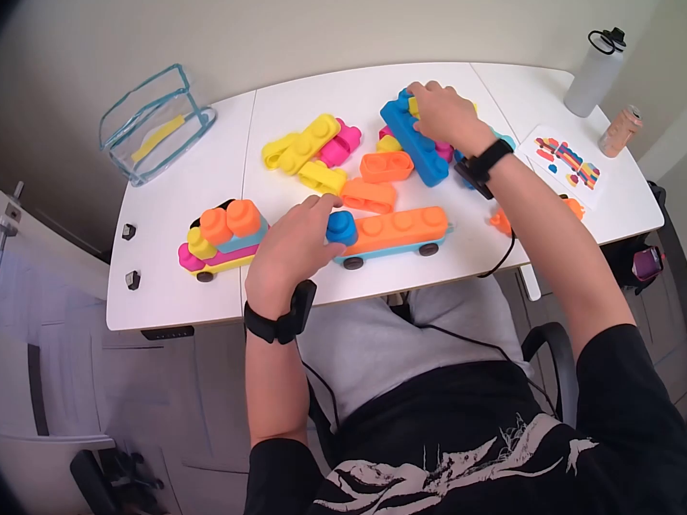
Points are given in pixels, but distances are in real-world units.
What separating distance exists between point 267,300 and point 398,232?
0.217 meters

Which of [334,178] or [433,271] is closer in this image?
[433,271]

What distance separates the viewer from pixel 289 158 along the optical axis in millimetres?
511

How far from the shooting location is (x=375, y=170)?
18.85 inches

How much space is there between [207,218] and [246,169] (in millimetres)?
237

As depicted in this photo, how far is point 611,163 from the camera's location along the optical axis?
480 millimetres

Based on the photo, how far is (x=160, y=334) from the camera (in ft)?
1.712

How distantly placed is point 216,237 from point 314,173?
0.689 ft

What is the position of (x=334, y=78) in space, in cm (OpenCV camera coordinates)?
(-4.2, -46.4, 67.2)

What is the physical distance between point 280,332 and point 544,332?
46.6 cm

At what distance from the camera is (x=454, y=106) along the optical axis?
12.80 inches

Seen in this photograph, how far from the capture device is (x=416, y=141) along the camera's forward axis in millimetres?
482

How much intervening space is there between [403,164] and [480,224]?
0.562 ft

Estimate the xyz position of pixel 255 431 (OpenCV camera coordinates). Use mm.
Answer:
(-130, 235, 341)

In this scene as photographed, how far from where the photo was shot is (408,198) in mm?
508

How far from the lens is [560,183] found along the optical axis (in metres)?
0.482

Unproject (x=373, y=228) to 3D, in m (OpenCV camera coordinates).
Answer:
(0.043, -0.041, 0.420)

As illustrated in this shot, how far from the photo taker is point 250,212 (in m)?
0.394

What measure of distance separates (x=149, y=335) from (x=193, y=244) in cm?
29.4
